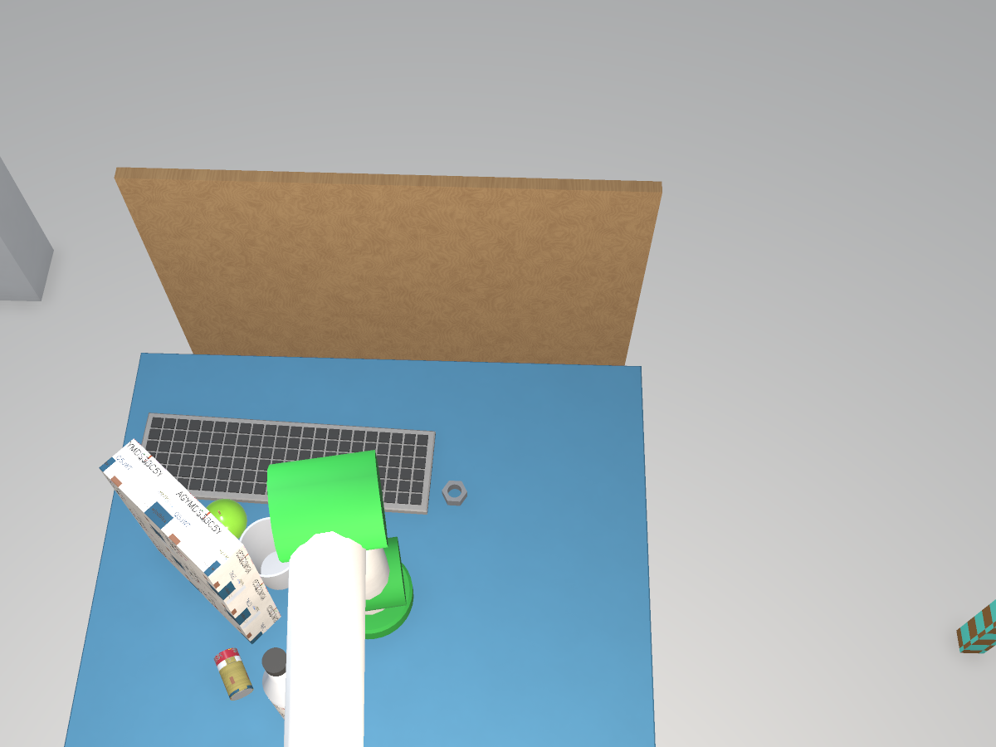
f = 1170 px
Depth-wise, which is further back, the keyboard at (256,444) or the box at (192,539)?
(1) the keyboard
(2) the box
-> (1)
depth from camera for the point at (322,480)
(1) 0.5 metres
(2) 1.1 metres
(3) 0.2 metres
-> (2)
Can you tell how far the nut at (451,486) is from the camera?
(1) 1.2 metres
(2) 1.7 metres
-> (2)
